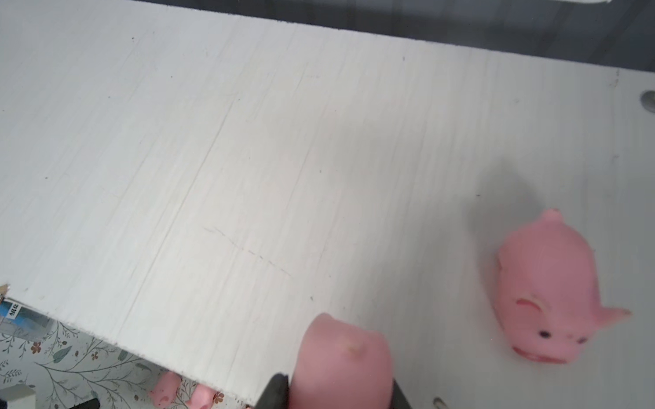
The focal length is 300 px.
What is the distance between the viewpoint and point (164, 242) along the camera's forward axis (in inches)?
5.82

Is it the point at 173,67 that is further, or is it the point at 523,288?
the point at 173,67

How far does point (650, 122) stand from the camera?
0.472 feet

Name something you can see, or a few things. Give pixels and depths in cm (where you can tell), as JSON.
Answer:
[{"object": "placed pig", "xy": [543, 292], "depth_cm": 9.4}, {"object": "pink pig", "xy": [343, 352]}]

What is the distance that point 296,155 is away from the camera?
159mm

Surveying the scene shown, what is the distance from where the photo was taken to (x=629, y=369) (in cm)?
10.4

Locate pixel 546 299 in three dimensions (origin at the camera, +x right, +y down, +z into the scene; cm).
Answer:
(7.1, 2.9, 9.3)

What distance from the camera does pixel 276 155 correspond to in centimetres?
16.1

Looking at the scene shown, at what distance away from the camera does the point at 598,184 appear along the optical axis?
13.4 cm

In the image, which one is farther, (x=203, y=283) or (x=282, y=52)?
(x=282, y=52)

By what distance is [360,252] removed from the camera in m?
0.13

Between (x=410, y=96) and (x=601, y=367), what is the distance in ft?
0.46

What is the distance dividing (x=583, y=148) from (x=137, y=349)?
0.23 meters

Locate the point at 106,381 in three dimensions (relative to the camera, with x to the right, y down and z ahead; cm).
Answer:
(-34.6, 26.0, 45.6)

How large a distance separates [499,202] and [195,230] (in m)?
0.15

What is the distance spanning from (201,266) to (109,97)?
130 millimetres

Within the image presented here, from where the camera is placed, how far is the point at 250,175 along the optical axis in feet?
0.52

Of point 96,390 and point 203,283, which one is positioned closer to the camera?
point 203,283
